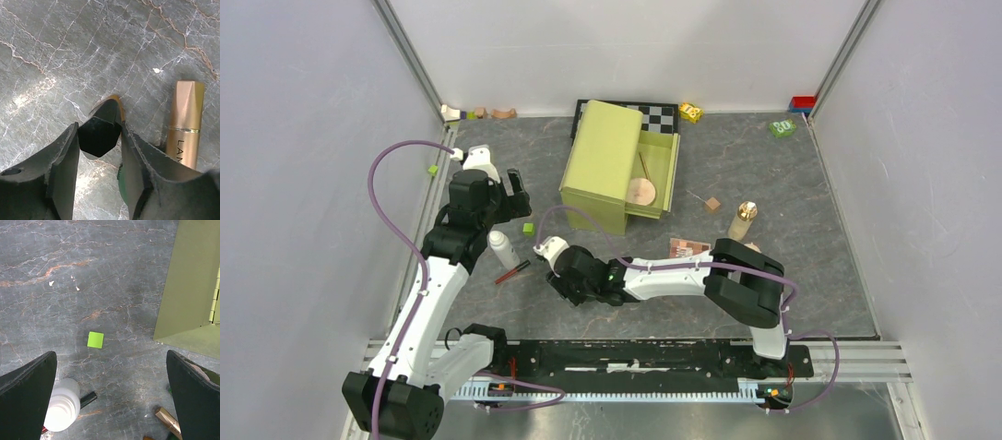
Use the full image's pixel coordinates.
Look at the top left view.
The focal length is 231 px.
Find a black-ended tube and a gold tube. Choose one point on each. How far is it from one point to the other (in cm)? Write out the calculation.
Black-ended tube: pixel (102, 128), depth ≈ 13.3 cm
Gold tube: pixel (187, 120), depth ≈ 14.8 cm
Gap in the image plane ≈ 5.5 cm
Depth gap = 14.8 - 13.3 = 1.5 cm
Distance = sqrt(gap in the image plane^2 + depth gap^2) = sqrt(5.5^2 + 1.5^2) = 5.7 cm
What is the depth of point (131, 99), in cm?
16.9
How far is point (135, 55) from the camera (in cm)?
16.5
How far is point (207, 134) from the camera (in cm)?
16.6
